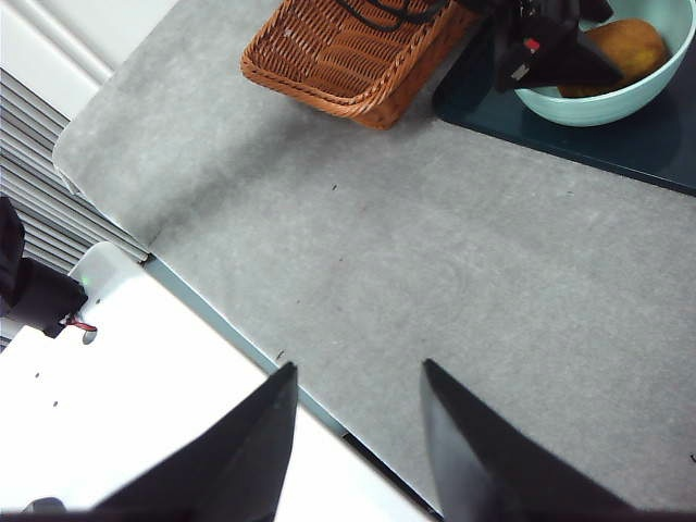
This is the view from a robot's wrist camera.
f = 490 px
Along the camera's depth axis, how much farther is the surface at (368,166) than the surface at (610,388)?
15.4 cm

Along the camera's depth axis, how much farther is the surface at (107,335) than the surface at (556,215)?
13.5 cm

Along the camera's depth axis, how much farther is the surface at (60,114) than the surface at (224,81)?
74.9 cm

